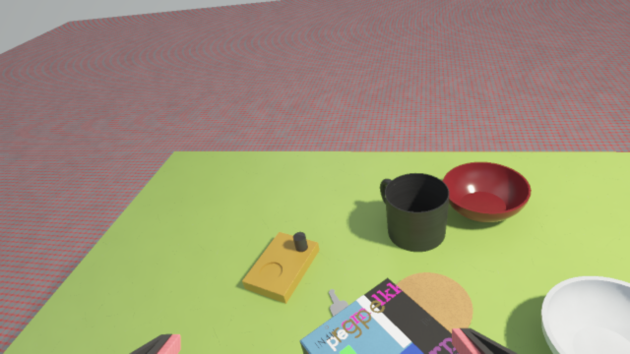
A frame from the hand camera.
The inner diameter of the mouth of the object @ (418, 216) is 8 centimeters.
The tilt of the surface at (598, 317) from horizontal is 33 degrees.
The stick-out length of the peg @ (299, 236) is 2 centimeters.
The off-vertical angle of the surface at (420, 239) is 1 degree.
